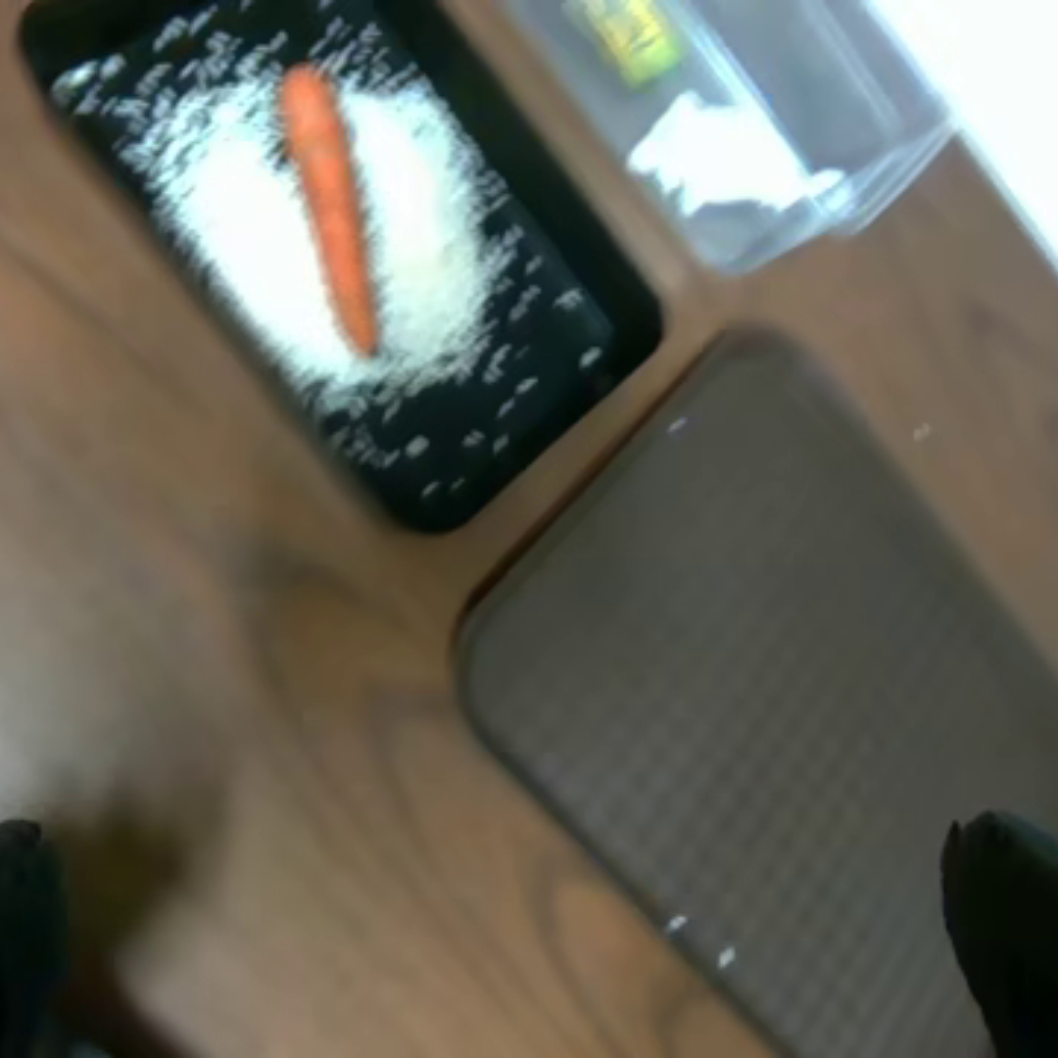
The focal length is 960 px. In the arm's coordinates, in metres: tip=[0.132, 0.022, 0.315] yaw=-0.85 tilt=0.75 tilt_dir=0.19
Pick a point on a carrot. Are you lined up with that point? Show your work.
Carrot: pixel (310, 116)
Spot straight below the gripper: (146, 735)
Offset right in the image: about 0.047 m
Offset up in the image: about 0.274 m
Image right, in the arm's axes = (cos(yaw), sin(yaw)) = (cos(-0.85), sin(-0.85)) = (0.660, -0.751)
Image up, in the arm's axes = (-sin(yaw), cos(yaw)) = (0.751, 0.660)
Move = offset right * image right + offset up * image up = 0.047 * (0.660, -0.751) + 0.274 * (0.751, 0.660) = (0.237, 0.146) m
New position = tip + move = (0.132, 0.022) + (0.237, 0.146) = (0.369, 0.168) m
Distance to move = sqrt(0.237^2 + 0.146^2) = 0.278 m
Lined up (within 0.02 m)? 0.278 >= 0.02, so no
